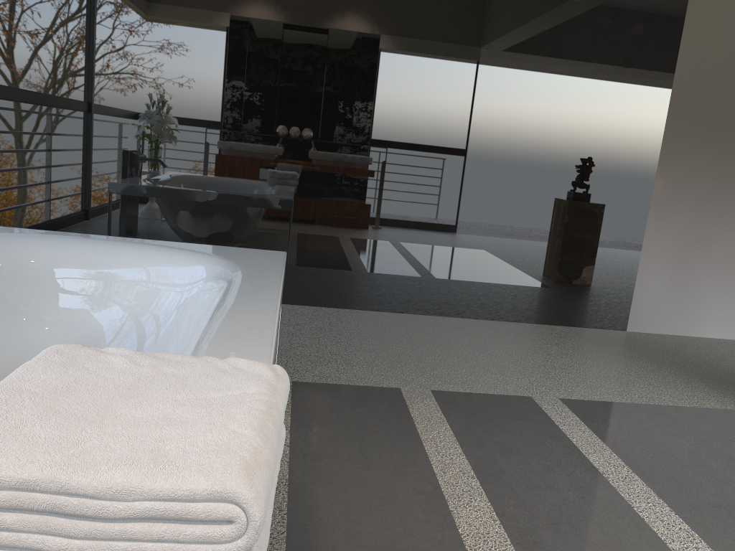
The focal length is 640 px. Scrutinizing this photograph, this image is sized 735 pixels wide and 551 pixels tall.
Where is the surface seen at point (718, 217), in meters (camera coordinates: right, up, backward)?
(2.12, 0.31, -3.85)

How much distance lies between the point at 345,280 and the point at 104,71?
1.70 metres

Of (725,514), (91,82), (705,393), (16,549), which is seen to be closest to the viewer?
(16,549)

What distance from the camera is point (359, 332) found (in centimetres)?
327

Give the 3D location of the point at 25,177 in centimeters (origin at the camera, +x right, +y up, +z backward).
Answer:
(-183, 49, -340)

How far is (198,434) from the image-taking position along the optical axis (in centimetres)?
60

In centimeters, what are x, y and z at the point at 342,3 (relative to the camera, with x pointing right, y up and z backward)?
(-13, 141, -339)

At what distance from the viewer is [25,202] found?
135 inches

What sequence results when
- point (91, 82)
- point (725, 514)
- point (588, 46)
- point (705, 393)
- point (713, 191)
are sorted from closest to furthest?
1. point (725, 514)
2. point (705, 393)
3. point (91, 82)
4. point (588, 46)
5. point (713, 191)

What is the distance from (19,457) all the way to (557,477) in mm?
1726

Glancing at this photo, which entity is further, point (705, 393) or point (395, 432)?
point (705, 393)

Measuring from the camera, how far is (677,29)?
3.60 m

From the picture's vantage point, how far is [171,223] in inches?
139

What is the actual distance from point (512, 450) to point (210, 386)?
62.5 inches

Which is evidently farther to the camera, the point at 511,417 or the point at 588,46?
the point at 588,46

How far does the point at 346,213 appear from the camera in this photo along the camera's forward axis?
3.61 m

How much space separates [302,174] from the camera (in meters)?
3.54

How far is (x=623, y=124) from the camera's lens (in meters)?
3.68

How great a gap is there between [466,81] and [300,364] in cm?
187

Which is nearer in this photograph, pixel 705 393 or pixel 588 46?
pixel 705 393

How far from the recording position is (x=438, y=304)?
12.4 feet

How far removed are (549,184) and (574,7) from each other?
38.3 inches

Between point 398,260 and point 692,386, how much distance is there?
1634 mm
